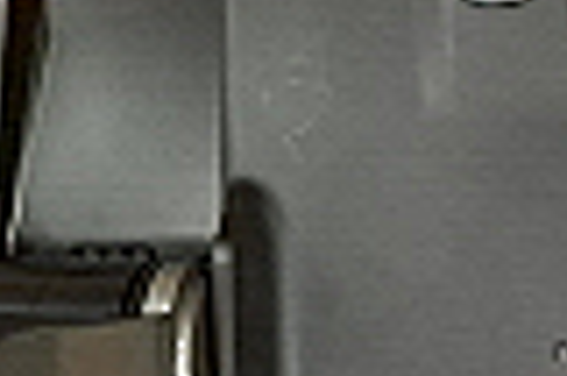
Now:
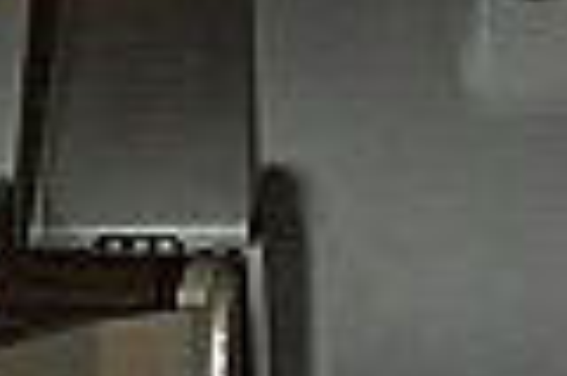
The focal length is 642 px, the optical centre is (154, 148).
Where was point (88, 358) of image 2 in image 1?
[49, 366]
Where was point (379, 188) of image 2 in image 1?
[345, 197]
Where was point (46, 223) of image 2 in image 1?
[22, 234]
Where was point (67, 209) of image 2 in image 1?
[43, 220]
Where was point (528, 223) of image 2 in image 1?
[489, 231]
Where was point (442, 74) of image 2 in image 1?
[406, 85]
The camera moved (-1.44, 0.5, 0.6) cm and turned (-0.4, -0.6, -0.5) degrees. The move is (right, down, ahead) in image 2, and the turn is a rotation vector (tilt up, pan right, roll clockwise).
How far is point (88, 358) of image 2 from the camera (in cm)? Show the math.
Match in image 1: (49, 366)
Lens distortion: small
Without the rotation = (49, 366) rotated by (0.4, 0.6, 0.5) degrees = (54, 360)
Parallax in x = 54 - 88 = -34 px
Pixels from centre = 54 - 154 = -100 px
Depth = (focal length * move right - pixels from centre * move ahead) / parallax = (642 * (-1.44) - (-100) * 0.6) / (-34) = (-924.48 - (-60)) / (-34) = -864.48 / (-34) = 25.4 cm
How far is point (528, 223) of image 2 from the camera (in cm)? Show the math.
Match in image 1: (489, 231)
Lens distortion: small
Without the rotation = (489, 231) rotated by (0.4, 0.6, 0.5) degrees = (497, 230)
Parallax in x = 497 - 528 = -31 px
Pixels from centre = 497 - 154 = 343 px
Depth = (focal length * move right - pixels from centre * move ahead) / parallax = (642 * (-1.44) - 343 * 0.6) / (-31) = (-924.48 - 205.8) / (-31) = -1130.28 / (-31) = 36.5 cm
